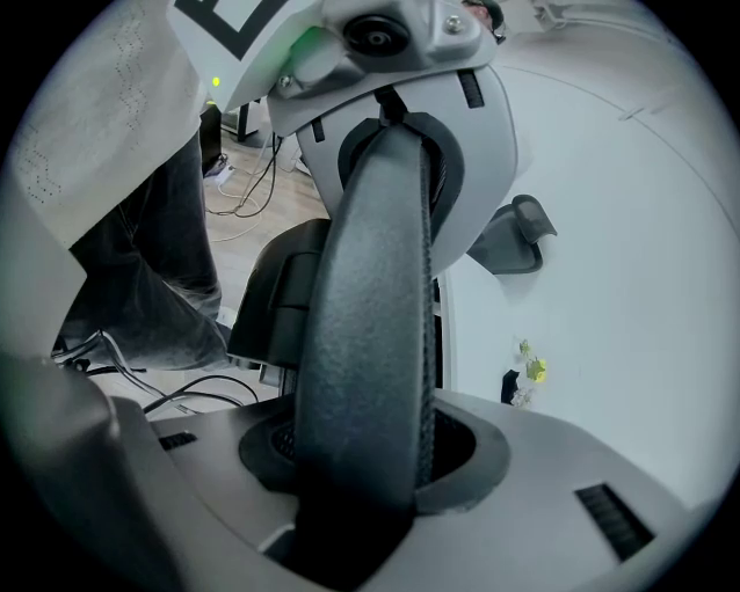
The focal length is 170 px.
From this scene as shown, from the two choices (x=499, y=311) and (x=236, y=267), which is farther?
(x=236, y=267)

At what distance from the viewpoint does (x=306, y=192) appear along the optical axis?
4.832ft

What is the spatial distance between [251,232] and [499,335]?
1.717m

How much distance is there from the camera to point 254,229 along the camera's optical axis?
3.799ft

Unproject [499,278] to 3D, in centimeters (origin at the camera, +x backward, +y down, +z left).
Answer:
(-95.6, -11.3, -80.9)

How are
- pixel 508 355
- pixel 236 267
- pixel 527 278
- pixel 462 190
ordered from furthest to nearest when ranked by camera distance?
1. pixel 236 267
2. pixel 527 278
3. pixel 508 355
4. pixel 462 190

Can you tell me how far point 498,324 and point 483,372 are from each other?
0.299 meters

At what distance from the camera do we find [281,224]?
1.279 metres

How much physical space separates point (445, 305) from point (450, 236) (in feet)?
1.963

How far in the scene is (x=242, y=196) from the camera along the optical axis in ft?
3.779

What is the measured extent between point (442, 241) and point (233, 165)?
6.654 feet

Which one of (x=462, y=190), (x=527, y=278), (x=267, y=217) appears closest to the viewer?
(x=462, y=190)

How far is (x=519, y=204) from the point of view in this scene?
854 millimetres

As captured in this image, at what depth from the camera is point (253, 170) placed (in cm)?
124.4

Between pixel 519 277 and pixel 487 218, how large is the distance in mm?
1227

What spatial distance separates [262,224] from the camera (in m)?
1.199

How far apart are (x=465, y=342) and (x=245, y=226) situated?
155.9cm

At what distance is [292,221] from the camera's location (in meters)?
1.337

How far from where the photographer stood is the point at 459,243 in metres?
0.100

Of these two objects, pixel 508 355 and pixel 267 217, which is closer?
pixel 508 355

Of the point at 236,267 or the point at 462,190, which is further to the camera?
the point at 236,267

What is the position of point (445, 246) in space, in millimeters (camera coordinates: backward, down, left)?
(-104, -31, -48)

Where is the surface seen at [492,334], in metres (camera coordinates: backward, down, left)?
(-0.709, 0.175, -0.566)
